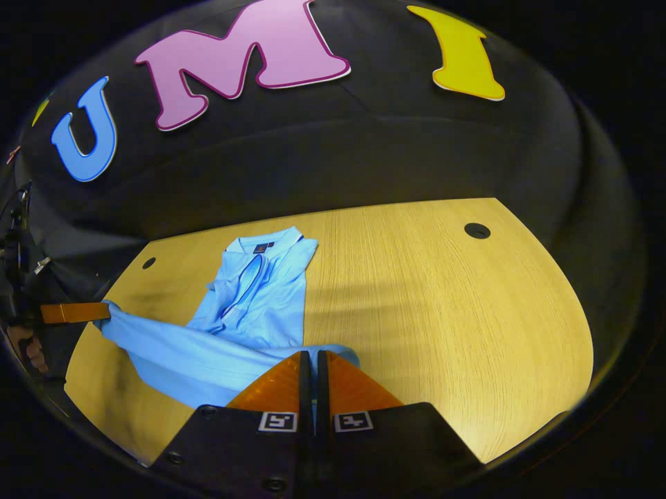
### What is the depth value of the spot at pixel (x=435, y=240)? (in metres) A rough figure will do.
0.37 metres

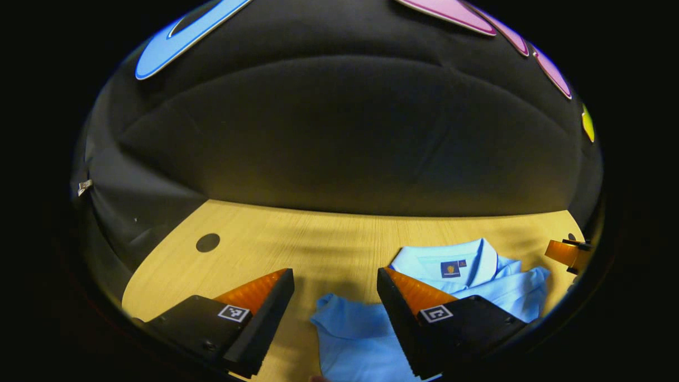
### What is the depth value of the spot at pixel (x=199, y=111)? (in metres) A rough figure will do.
0.15 metres

